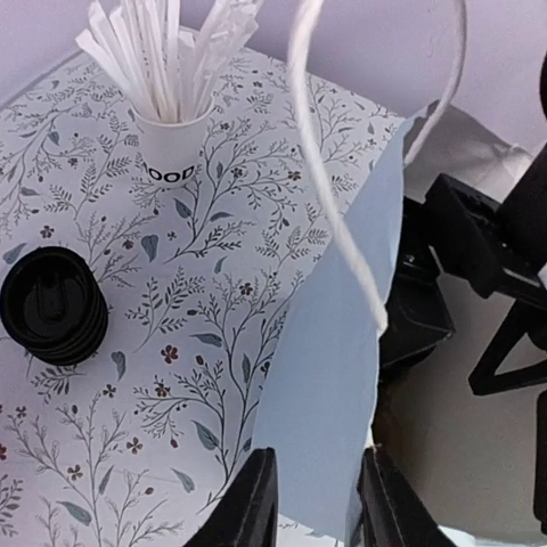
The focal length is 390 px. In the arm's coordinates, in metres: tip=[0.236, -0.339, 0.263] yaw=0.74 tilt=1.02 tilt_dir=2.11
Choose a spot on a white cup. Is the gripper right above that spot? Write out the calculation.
White cup: at (171, 147)
Spot straight below the gripper: (228, 472)
Offset right in the image ≈ -0.101 m
Offset up in the image ≈ 0.291 m
Image right, in the arm's axes = (cos(yaw), sin(yaw)) = (cos(0.74), sin(0.74)) = (0.738, 0.674)
Image up, in the arm's axes = (-sin(yaw), cos(yaw)) = (-0.674, 0.738)
Move = offset right × image right + offset up × image up = -0.101 × (0.738, 0.674) + 0.291 × (-0.674, 0.738) = (-0.271, 0.147) m
Goal = tip + move = (0.236, -0.339) + (-0.271, 0.147) = (-0.035, -0.192) m
Distance to move = √((-0.271)² + 0.147²) = 0.308 m
Lined up (within 0.02 m)? 0.308 ≥ 0.02, so no
